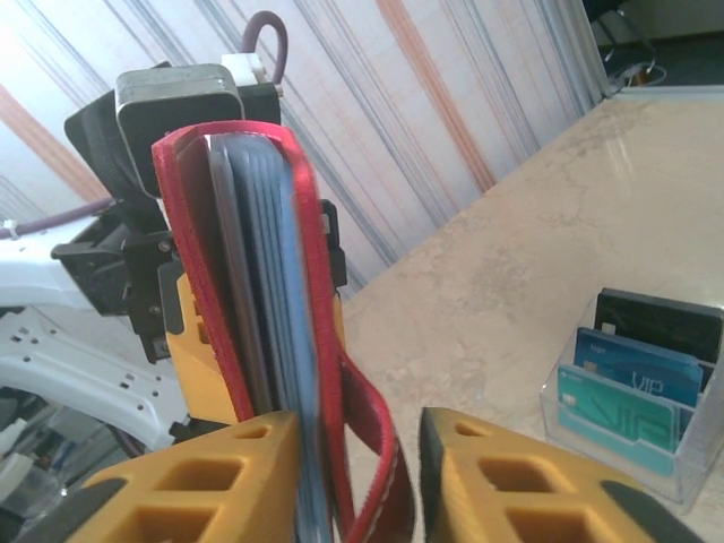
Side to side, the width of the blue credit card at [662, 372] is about 3.4cm.
